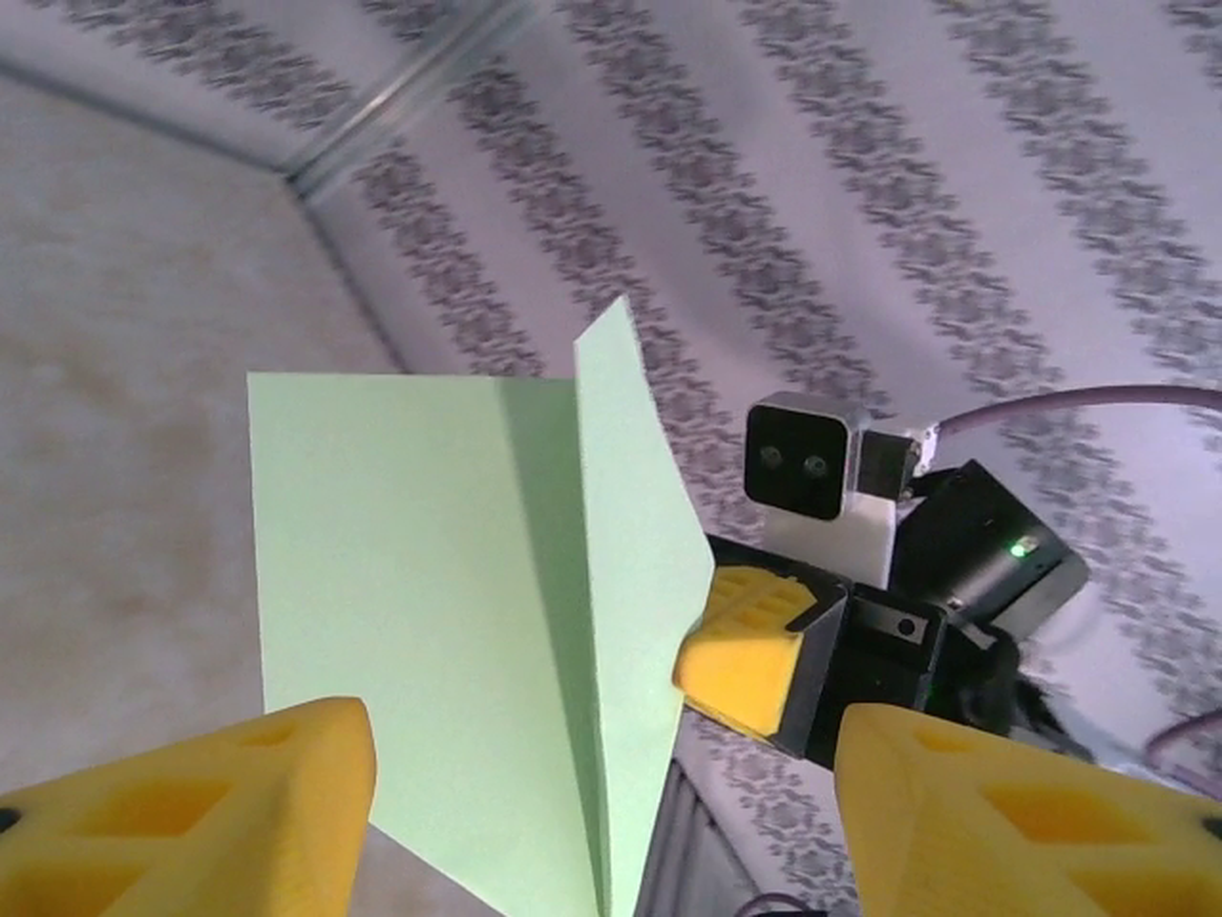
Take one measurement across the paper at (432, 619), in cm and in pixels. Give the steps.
Actual size ≈ 12.3 cm
Edges: (262, 628), (701, 605)
Apparent size = √((701 - 262)² + (628 - 605)²) = 440 px
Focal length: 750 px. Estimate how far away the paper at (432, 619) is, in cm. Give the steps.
Distance = focal length · actual size / apparent size = 750 · 12.3 / 440 = 21.0 cm
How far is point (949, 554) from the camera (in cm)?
31.8
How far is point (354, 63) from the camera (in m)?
0.695
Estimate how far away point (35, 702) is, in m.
0.295
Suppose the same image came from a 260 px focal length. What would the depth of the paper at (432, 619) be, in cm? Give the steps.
Distance = focal length · actual size / apparent size = 260 · 12.3 / 440 = 7.3 cm
